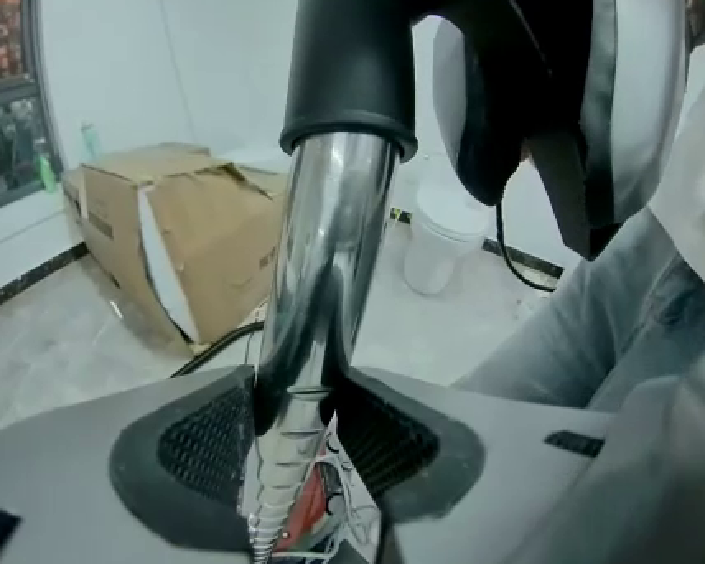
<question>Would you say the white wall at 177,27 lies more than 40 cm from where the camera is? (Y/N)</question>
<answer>Y.</answer>
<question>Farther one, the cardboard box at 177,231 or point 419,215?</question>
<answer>Point 419,215 is further.</answer>
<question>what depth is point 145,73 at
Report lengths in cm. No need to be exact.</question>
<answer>82 cm.</answer>
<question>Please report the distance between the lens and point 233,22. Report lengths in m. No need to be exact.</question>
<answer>I'd say 1.10 m.</answer>
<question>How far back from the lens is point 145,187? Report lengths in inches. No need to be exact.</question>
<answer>I'd estimate 16 in.</answer>
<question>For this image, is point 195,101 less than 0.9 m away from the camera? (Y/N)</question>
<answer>N.</answer>
